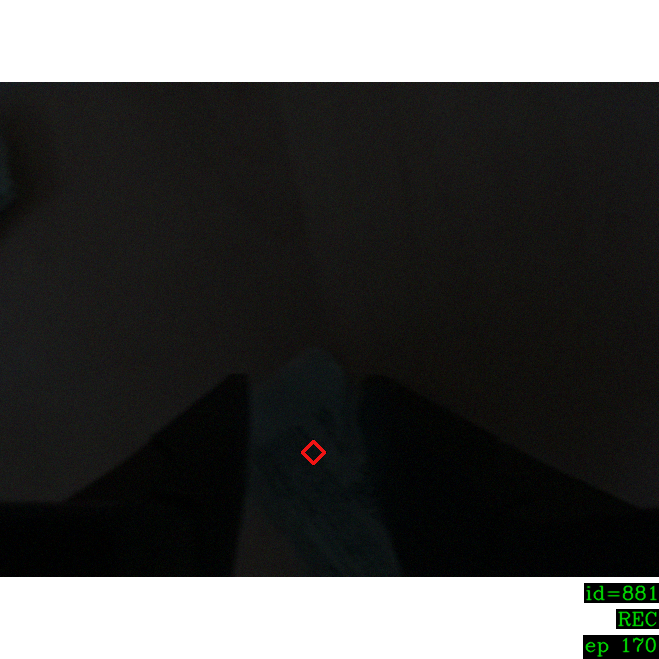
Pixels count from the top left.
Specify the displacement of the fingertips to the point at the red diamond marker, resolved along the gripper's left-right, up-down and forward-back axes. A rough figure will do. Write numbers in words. Right by zero centimetres, then down by one centimetre, then back by one centimetre.
